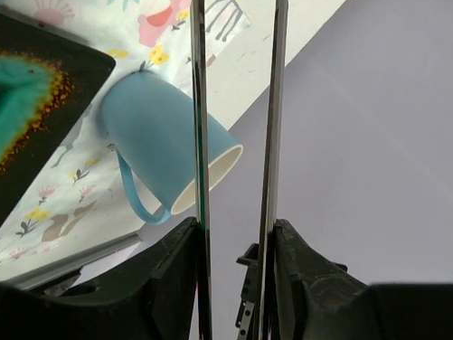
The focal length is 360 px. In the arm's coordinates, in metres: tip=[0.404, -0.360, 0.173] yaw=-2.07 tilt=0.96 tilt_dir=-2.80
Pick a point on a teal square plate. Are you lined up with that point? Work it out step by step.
Teal square plate: at (33, 79)
Spot straight below the gripper: (27, 26)
Error right in the picture ~ -0.020 m
Error up in the picture ~ -0.036 m
Picture right, in the arm's axes = (cos(yaw), sin(yaw)) = (cos(-2.07), sin(-2.07)) = (-0.479, -0.878)
Picture up, in the arm's axes = (-sin(yaw), cos(yaw)) = (0.878, -0.479)
Move = error right * picture right + error up * picture up = -0.020 * (-0.479, -0.878) + (-0.036) * (0.878, -0.479) = (-0.022, 0.035) m
Target = tip + move = (0.404, -0.360) + (-0.022, 0.035) = (0.382, -0.325) m
Distance to move = sqrt((-0.022)**2 + 0.035**2) = 0.041 m
Lined up (within 0.02 m)? 0.041 >= 0.02, so no
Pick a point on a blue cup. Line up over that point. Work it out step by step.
Blue cup: at (146, 114)
Spot straight below the gripper: (27, 26)
Error right in the picture ~ 0.010 m
Error up in the picture ~ -0.117 m
Picture right, in the arm's axes = (cos(yaw), sin(yaw)) = (cos(-2.07), sin(-2.07)) = (-0.479, -0.878)
Picture up, in the arm's axes = (-sin(yaw), cos(yaw)) = (0.878, -0.479)
Move = error right * picture right + error up * picture up = 0.010 * (-0.479, -0.878) + (-0.117) * (0.878, -0.479) = (-0.108, 0.047) m
Target = tip + move = (0.404, -0.360) + (-0.108, 0.047) = (0.296, -0.313) m
Distance to move = sqrt((-0.108)**2 + 0.047**2) = 0.118 m
Lined up to begin with (within 0.02 m)? 0.118 >= 0.02, so no
